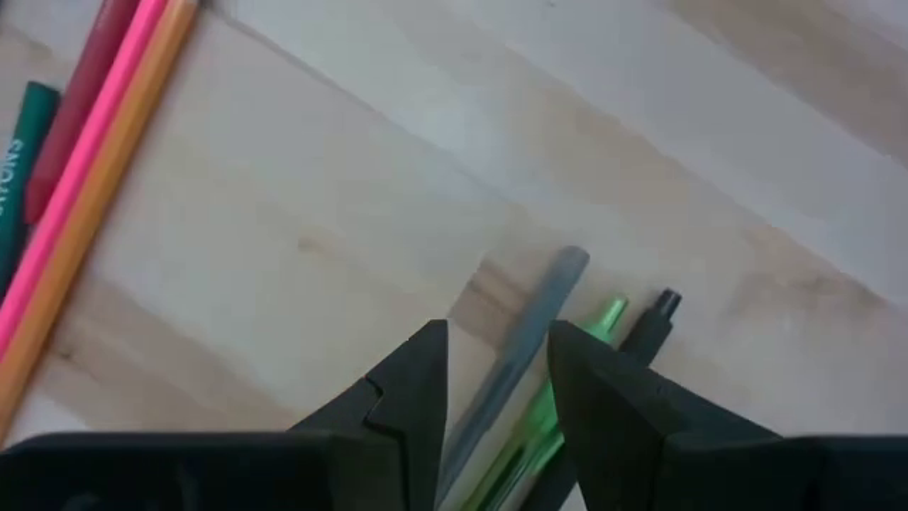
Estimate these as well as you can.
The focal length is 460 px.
Which direction, left or right from the camera's perspective, does the grey pen near [525, 339] travel if someone pushes it directly toward the pink pencil near [64, 196]?
A) right
B) left
B)
So that the arms' paths don't cross, which object should the left-hand arm in the image handle, the pink pencil near [64, 196] or the grey pen near [525, 339]?
A) the pink pencil
B) the grey pen
A)
